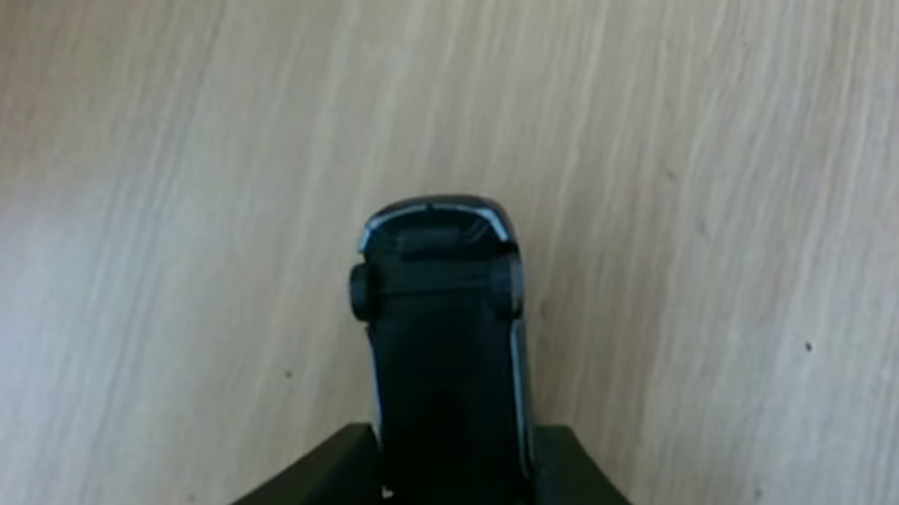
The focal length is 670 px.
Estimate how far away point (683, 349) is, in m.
0.13
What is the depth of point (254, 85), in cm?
14.3
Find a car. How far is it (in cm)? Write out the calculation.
Position in the image: (438, 351)
Edges: (376, 390), (527, 381)
Apparent size = √((527 - 376)² + (390 - 381)²) = 151 px
True size ≈ 2.5 cm
Depth = focal length · true size / apparent size = 670 · 2.5 / 151 = 11.1 cm
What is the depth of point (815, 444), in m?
0.13
